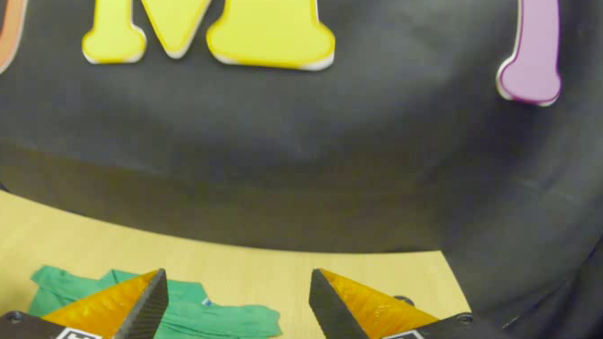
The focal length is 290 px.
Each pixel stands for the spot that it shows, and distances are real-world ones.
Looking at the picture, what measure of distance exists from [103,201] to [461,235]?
667 mm

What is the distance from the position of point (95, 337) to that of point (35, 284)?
1.376ft

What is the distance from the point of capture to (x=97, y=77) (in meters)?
0.30

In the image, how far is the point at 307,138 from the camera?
34.8 cm

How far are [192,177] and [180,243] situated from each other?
0.17m

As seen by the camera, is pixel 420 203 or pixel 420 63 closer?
pixel 420 63

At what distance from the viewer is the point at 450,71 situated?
0.30 m

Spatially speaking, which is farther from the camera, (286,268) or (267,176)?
(286,268)

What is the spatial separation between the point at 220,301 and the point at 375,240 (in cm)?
27.8

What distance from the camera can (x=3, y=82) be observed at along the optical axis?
0.907ft

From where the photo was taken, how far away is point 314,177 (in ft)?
1.25

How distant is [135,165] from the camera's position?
36.4 centimetres

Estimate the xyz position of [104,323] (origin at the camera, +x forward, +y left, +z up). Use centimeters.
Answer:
(7.3, 6.7, -6.8)

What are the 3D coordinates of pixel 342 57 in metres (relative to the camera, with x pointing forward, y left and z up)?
(0.302, -0.052, 0.141)

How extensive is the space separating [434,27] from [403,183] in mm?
239

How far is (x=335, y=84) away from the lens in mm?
316

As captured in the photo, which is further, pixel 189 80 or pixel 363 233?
pixel 363 233

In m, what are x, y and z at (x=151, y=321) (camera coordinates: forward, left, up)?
(0.101, 0.063, -0.082)

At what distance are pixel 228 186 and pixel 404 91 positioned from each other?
271mm

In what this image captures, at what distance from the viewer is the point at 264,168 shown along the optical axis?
1.210 feet

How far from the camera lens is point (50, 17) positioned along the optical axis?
9.78 inches
